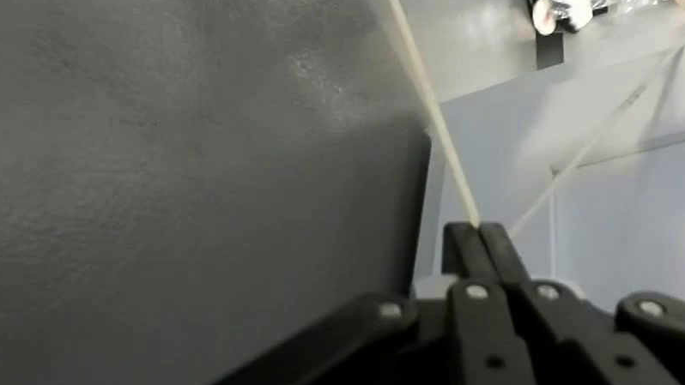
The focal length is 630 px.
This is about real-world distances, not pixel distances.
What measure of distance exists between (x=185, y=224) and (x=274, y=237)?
0.05 meters

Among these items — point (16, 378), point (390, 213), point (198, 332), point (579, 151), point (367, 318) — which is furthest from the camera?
point (390, 213)

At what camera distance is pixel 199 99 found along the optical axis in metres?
0.23

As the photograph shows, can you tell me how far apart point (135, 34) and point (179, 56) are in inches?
0.77

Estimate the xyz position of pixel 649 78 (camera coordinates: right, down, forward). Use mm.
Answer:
(145, -54, 294)

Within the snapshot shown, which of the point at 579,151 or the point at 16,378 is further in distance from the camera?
the point at 579,151

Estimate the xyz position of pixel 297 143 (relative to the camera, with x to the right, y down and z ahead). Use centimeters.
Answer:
(-2.0, -2.2, 28.2)

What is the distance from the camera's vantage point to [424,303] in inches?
5.21

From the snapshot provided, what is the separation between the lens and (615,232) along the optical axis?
0.845 feet

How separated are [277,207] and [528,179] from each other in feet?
0.41

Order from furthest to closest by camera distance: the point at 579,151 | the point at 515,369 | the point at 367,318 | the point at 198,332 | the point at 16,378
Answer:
the point at 579,151 → the point at 198,332 → the point at 16,378 → the point at 367,318 → the point at 515,369

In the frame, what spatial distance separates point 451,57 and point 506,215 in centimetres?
23.1

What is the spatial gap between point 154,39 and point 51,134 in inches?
2.27

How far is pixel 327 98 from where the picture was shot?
313 mm

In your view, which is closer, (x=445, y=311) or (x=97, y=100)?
(x=445, y=311)

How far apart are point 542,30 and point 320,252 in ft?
2.18

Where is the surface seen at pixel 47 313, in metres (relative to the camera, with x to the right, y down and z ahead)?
(-0.077, 0.032, 0.166)

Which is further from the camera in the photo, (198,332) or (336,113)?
(336,113)

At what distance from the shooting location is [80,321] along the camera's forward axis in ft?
0.57

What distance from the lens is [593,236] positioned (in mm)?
264

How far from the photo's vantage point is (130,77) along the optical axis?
0.21m

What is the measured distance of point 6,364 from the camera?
0.505 ft

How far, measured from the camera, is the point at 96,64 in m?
0.20
